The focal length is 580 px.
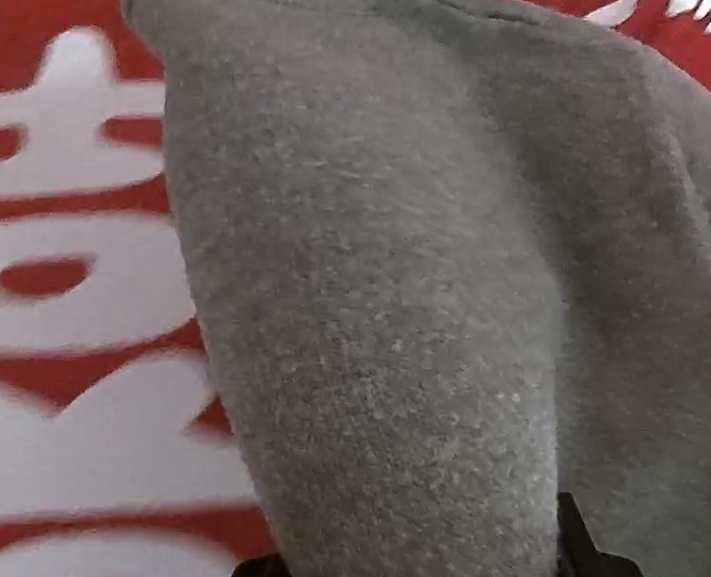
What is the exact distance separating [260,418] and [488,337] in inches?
1.75

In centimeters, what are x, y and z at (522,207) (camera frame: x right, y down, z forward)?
(4.2, -2.1, 14.3)

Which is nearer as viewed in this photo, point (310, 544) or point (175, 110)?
point (310, 544)

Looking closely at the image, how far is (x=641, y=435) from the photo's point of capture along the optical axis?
0.13 metres

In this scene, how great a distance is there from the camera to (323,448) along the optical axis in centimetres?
9.3

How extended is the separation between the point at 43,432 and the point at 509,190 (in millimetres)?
193

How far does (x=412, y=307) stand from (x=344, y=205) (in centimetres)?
2.4

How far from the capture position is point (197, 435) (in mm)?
221

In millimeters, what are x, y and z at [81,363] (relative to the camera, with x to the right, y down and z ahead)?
(-114, 28, 220)

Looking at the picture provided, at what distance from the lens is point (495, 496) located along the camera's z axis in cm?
9.2

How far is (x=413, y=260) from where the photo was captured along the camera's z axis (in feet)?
0.35

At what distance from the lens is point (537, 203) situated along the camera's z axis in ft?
0.48

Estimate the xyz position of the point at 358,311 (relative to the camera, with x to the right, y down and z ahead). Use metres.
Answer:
(0.000, 0.004, 0.100)

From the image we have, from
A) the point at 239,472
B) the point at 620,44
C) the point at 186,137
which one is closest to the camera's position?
the point at 186,137

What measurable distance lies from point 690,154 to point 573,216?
0.184 feet

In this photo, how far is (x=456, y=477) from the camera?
9.2 cm

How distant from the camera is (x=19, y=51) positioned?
0.26 meters

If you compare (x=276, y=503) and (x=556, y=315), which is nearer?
(x=276, y=503)

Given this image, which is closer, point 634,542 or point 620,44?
point 634,542

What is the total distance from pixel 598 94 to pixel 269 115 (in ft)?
0.34

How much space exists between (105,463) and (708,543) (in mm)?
210

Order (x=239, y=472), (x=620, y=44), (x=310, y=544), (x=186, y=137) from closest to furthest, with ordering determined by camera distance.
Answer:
(x=310, y=544)
(x=186, y=137)
(x=620, y=44)
(x=239, y=472)

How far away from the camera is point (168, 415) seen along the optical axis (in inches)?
8.71
